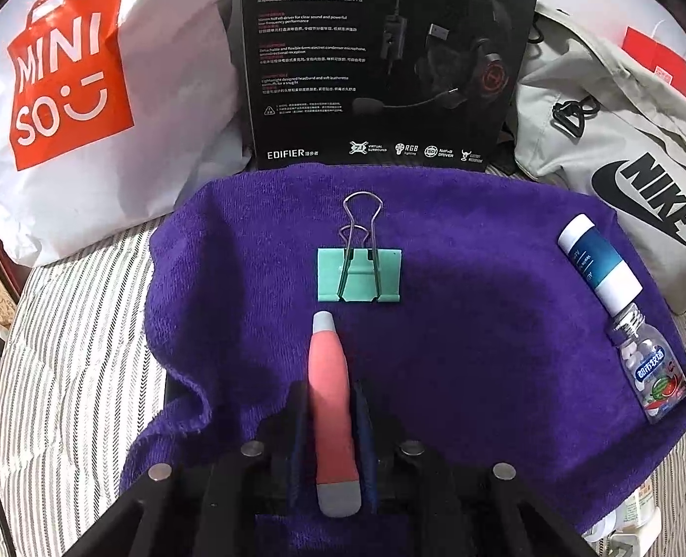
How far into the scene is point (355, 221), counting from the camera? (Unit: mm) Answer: 180 millimetres
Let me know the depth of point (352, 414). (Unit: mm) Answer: 110 millimetres
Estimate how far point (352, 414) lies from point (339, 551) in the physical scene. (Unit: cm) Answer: 5.8 centimetres
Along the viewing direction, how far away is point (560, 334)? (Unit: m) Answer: 0.148 metres
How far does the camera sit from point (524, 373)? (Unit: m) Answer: 0.132 metres
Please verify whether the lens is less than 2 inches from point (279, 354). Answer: no
